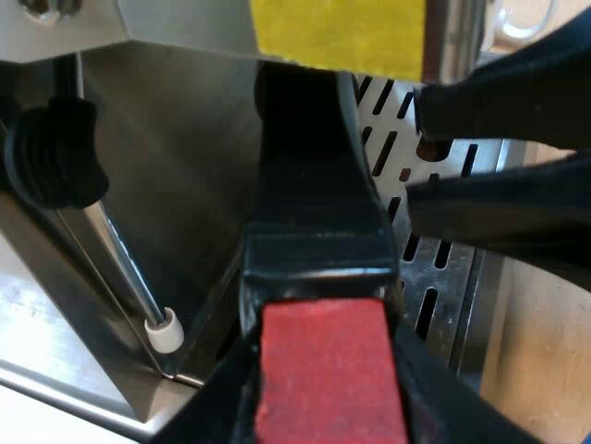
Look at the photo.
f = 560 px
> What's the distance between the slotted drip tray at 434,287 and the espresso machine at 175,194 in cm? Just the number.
12.5
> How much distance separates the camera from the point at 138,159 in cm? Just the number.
18.4
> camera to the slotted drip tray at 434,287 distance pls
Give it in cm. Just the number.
25.9
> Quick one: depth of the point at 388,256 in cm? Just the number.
9.0
